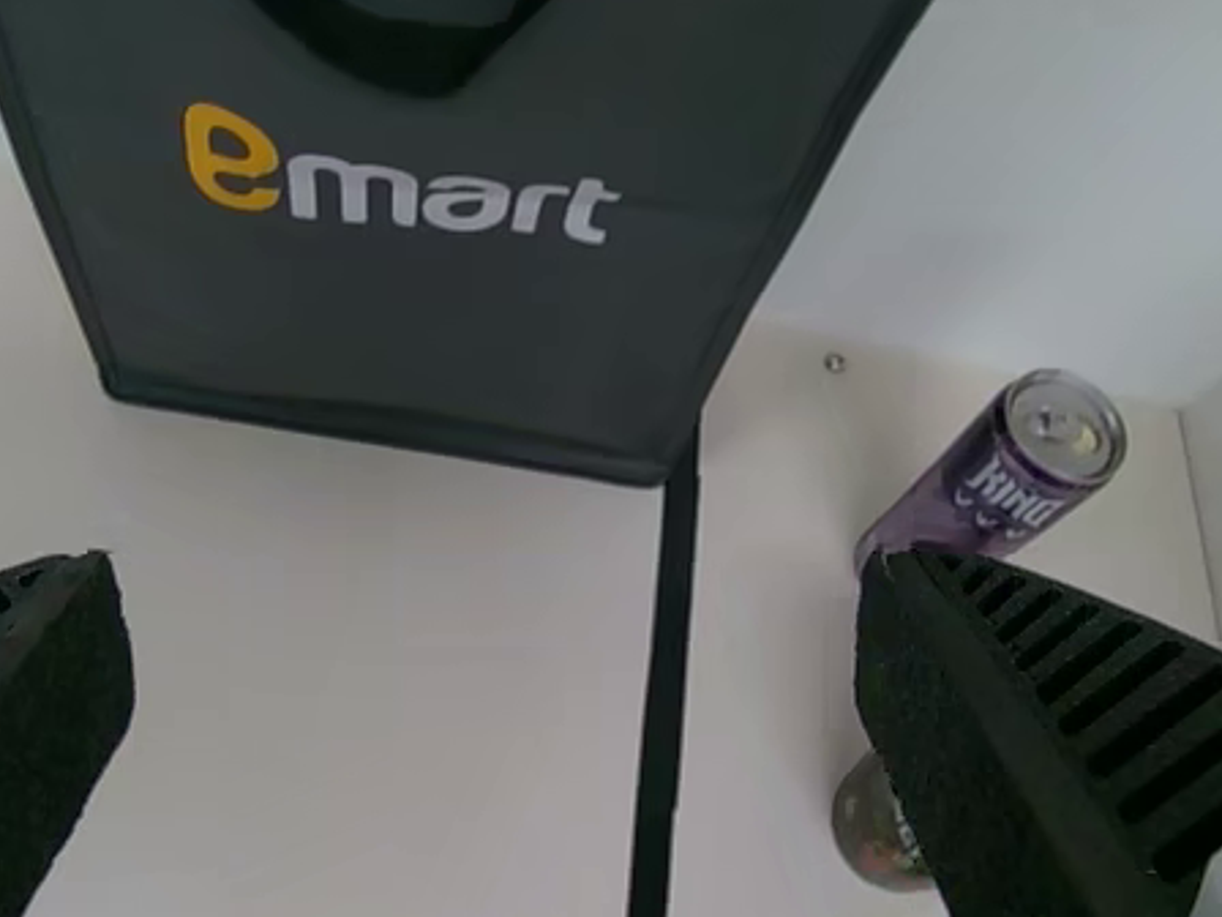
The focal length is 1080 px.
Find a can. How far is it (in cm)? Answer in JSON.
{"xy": [1043, 448], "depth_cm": 43.6}
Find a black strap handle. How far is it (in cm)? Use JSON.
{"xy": [413, 58], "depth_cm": 31.3}
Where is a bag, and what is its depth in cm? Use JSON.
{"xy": [437, 154], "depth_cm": 35.5}
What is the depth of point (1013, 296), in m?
0.595
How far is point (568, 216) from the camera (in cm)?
38.5
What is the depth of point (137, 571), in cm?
49.9
